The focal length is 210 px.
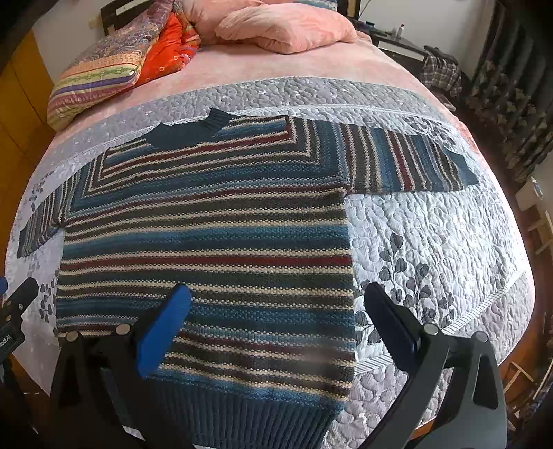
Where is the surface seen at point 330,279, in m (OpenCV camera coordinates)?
(0.063, 0.063, 0.244)

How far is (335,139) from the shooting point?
345mm

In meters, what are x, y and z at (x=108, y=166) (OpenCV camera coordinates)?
(-0.361, -0.130, 0.334)

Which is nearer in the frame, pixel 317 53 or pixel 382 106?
pixel 382 106

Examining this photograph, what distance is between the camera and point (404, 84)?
0.525m

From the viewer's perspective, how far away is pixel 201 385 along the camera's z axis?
0.192 meters

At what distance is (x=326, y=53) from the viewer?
0.590m

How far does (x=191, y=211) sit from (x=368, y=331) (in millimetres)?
292

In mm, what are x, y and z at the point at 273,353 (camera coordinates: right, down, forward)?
(-4, 144, 212)

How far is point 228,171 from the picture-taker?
0.319 m

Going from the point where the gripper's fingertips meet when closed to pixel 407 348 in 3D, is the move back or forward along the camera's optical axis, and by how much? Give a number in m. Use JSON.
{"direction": "back", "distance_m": 0.063}

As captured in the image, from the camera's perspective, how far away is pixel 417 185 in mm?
305

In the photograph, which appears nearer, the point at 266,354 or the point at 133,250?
the point at 266,354

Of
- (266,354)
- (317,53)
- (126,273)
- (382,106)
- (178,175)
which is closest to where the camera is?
(266,354)

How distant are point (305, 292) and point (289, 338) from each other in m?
0.059

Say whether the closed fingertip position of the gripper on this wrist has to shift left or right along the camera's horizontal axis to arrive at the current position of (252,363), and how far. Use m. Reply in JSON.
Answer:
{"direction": "left", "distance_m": 0.030}

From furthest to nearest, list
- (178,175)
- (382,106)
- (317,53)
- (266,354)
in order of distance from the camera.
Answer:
(317,53)
(382,106)
(178,175)
(266,354)

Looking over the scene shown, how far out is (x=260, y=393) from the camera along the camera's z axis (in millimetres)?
191

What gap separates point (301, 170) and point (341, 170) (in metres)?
0.063

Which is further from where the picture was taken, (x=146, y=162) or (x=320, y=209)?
(x=146, y=162)

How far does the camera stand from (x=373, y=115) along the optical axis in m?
0.404

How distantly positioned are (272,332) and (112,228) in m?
0.297

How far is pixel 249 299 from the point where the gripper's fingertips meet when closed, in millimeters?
124

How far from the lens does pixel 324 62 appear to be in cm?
54.2

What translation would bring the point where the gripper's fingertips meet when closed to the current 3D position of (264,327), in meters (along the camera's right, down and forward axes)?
(-0.016, 0.078, 0.096)

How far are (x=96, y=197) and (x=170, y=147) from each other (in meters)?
0.183

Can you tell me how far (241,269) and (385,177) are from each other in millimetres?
264
